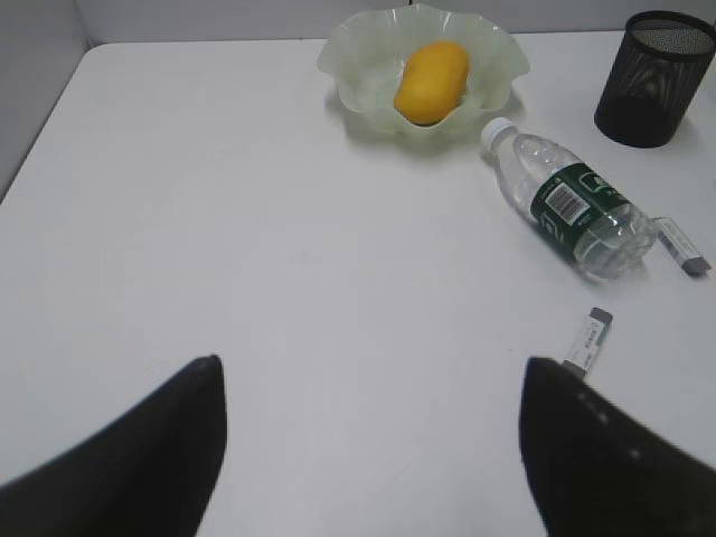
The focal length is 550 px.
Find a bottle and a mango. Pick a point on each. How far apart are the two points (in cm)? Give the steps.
Bottle: at (550, 187), depth ≈ 44.0 cm
Mango: at (431, 90), depth ≈ 54.0 cm
Difference in the image plane ≈ 13.4 cm
Depth difference = 54.0 - 44.0 = 10.0 cm
Distance = √(difference in the image plane² + depth difference²) = √(13.4² + 10.0²) = 16.7 cm
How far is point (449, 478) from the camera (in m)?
0.340
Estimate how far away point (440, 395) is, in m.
0.376
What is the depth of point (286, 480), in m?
0.340
